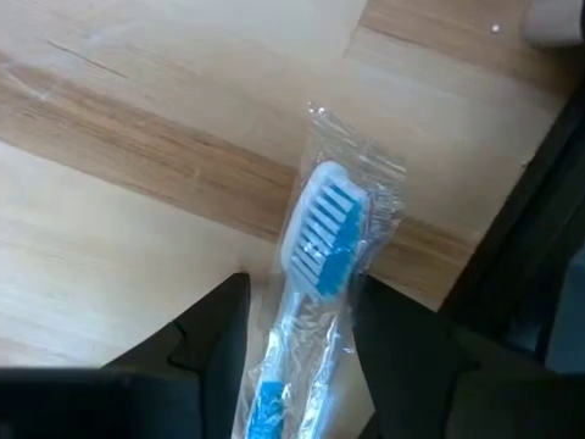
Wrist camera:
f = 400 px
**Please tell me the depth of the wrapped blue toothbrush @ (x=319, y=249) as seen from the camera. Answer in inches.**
3.7 inches

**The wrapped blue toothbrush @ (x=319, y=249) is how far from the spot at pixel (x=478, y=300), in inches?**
1.9 inches

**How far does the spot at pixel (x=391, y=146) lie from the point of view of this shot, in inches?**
4.0 inches

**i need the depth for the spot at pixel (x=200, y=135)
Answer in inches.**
3.7 inches

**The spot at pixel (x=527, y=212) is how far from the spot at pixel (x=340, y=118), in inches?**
2.1 inches

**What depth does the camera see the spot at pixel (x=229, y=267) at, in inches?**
4.2 inches

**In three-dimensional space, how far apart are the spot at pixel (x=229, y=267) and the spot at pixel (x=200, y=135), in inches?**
1.4 inches

